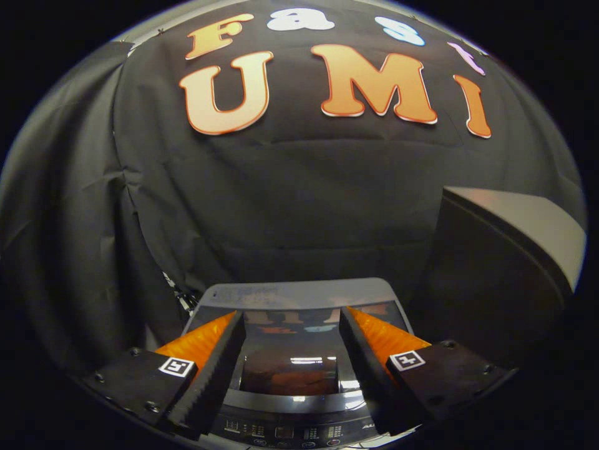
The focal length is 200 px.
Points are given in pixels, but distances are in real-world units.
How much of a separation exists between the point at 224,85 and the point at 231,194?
42.3 cm

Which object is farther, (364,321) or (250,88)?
(250,88)

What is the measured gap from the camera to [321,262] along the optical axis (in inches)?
27.01

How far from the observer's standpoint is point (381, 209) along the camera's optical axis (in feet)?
1.92

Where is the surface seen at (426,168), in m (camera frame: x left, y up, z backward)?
(-0.398, 0.203, -0.511)

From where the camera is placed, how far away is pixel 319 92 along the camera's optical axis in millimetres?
444

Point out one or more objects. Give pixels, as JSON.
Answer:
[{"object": "control panel", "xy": [285, 430]}, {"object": "washing machine", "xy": [291, 375]}]

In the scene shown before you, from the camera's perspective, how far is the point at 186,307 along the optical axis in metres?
0.77

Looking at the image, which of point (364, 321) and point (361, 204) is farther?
point (361, 204)

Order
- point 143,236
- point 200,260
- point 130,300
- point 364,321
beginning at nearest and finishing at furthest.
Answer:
point 364,321 → point 130,300 → point 143,236 → point 200,260

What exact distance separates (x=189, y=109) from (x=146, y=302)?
2.657 ft

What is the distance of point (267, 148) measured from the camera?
0.54 m

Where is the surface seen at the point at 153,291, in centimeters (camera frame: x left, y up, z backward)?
(59.5, -31.3, -61.9)

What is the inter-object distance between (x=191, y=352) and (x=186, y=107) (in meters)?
0.73

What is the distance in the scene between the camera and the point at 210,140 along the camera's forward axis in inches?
21.01

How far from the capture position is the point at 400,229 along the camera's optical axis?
1.988ft

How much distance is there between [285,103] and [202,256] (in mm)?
696

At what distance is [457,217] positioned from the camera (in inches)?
8.11
